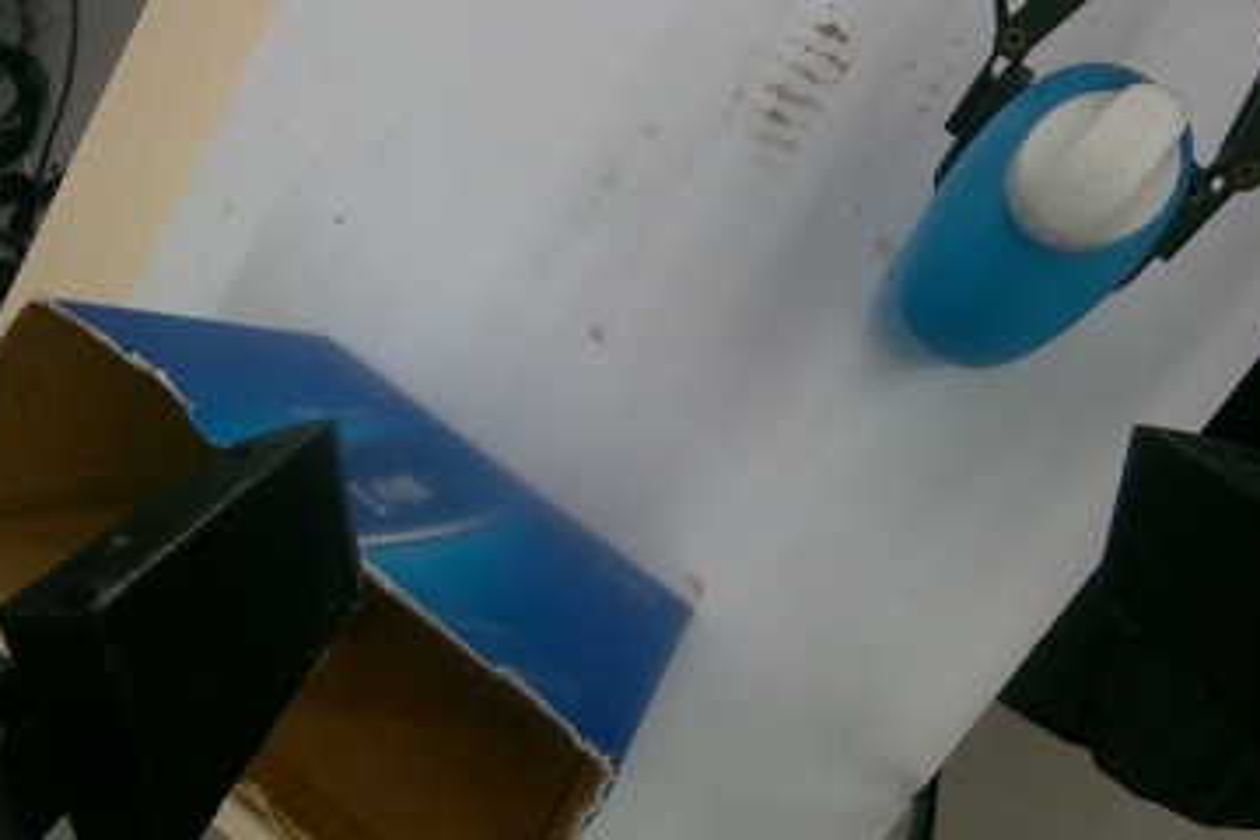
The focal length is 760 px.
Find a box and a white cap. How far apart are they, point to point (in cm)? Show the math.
Box: pixel (453, 733), depth ≈ 36.2 cm
White cap: pixel (1097, 166), depth ≈ 16.4 cm
Offset in the image plane ≈ 28.0 cm
Depth offset = 36.2 − 16.4 = 19.8 cm
Total distance = √(offset in the image plane² + depth offset²) = √(28.0² + 19.8²) = 34.3 cm
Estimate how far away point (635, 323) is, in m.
0.38
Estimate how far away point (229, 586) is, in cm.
6.9
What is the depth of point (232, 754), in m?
0.07
